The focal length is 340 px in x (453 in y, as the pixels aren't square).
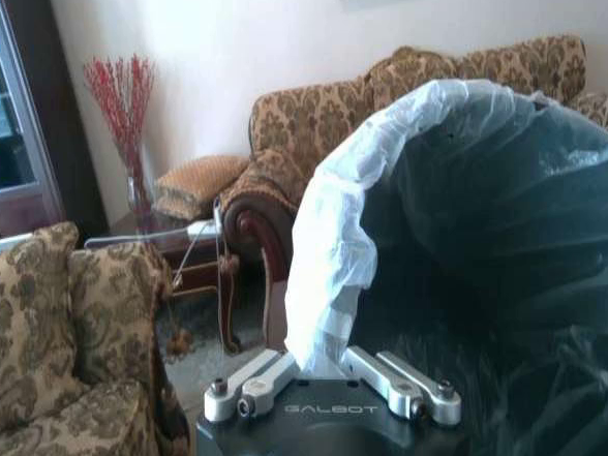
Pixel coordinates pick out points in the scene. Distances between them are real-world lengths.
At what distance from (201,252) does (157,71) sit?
116.6cm

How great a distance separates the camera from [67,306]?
0.937m

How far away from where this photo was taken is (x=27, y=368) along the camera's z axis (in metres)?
0.855

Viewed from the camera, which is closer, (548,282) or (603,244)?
(603,244)

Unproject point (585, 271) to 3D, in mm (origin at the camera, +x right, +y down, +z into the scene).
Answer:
(207, 24, 245)

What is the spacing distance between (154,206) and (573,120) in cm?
200.8

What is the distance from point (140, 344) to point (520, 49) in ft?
7.716

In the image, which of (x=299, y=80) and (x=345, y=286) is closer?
(x=345, y=286)

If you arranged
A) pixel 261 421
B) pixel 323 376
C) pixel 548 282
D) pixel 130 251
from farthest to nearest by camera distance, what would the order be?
pixel 130 251 → pixel 548 282 → pixel 323 376 → pixel 261 421

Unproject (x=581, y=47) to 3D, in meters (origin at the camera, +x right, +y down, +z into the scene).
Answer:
(1.674, -0.818, 2.019)

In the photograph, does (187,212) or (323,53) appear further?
(323,53)

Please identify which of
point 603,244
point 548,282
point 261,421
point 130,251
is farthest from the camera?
point 130,251

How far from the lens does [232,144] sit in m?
2.314

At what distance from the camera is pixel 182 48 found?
2194 mm

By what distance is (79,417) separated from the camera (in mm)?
827

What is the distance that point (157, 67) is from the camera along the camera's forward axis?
2209mm

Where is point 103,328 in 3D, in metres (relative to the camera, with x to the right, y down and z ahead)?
(-0.579, 0.218, 0.968)

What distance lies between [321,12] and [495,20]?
3.851 feet

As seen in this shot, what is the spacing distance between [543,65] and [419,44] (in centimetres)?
73.2

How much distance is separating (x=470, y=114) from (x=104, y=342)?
105.4 centimetres

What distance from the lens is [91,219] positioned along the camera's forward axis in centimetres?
223.2

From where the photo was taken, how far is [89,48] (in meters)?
2.172

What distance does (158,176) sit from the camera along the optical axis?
232.9 cm
